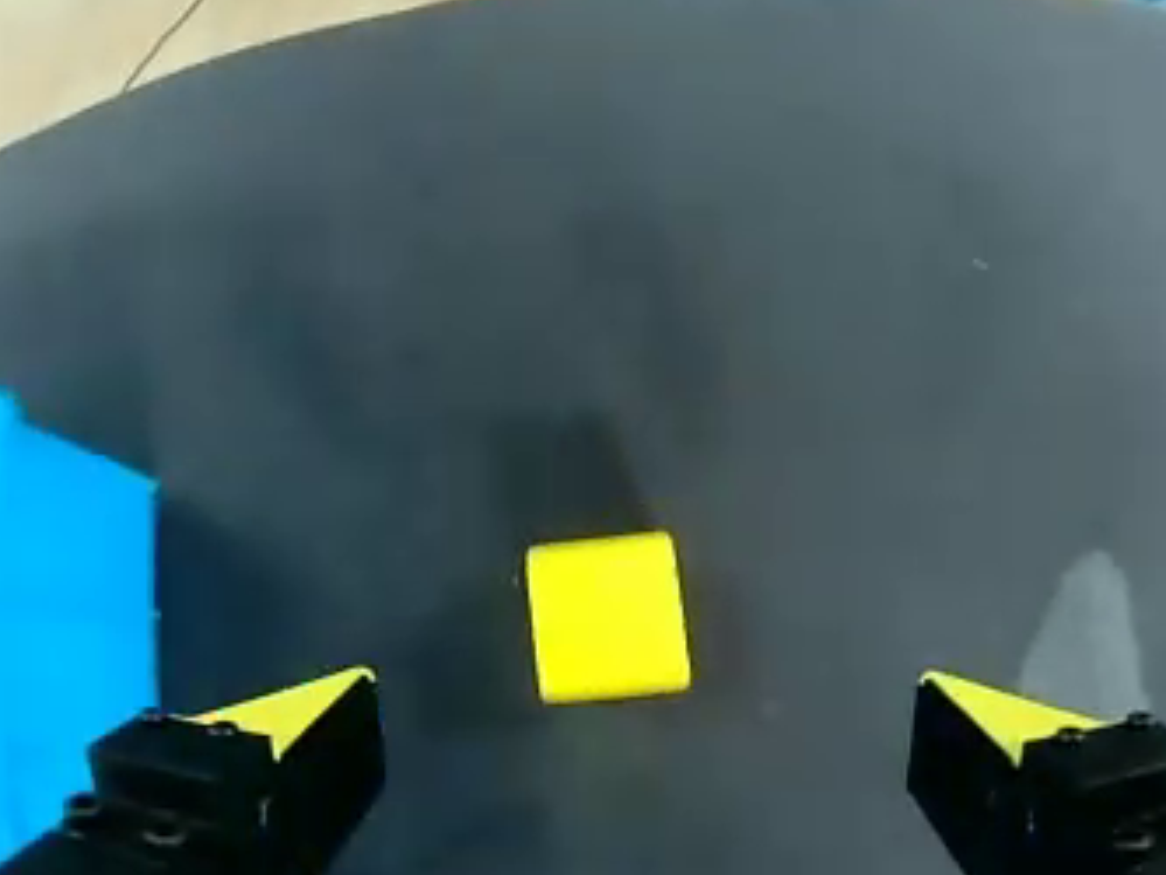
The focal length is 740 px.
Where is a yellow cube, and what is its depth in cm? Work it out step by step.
Location: (604, 593)
Edge pixels: (598, 541), (616, 698)
Apparent size = √((616 - 598)² + (698 - 541)²) = 158 px
True size ≈ 3.2 cm
Distance = focal length · true size / apparent size = 740 · 3.2 / 158 = 15.0 cm
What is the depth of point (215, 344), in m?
0.19
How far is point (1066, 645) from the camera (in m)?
0.16
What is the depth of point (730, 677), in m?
0.17
